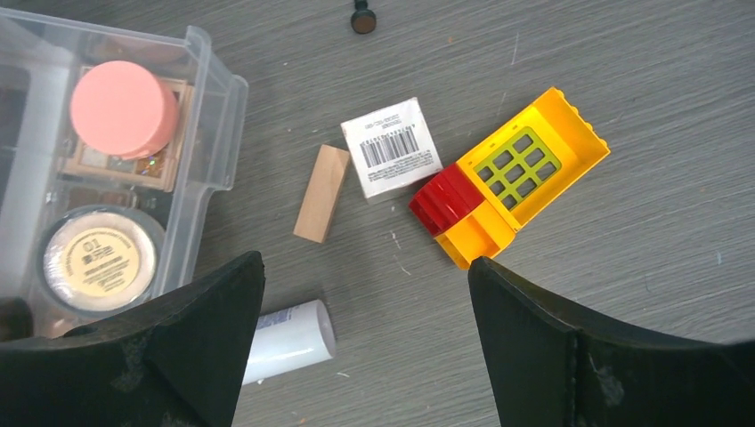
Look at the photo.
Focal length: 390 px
Tell me whether the tan wooden block @ (328, 173) is left or right of the end effector.
1. right 2. left
2
What lateral offset separates the pink compact from the gripper's fingertips?
1. 14 cm to the right 2. 14 cm to the left
2
Estimate the straight-line distance from the gripper tips to the barcoded white box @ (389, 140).
1. 14 cm 2. 22 cm 3. 9 cm
1
How deep is the tan wooden block @ (328, 173) relative to the fingertips, in the gripper's pointing direction?
1. 14 cm 2. 29 cm
1
my fingertips and the eyeshadow palette @ (150, 171): how far apart?
1. 17 cm 2. 10 cm
1
What advance is still needed to bring the fingertips level with the pink compact?
1. 11 cm 2. 23 cm
1
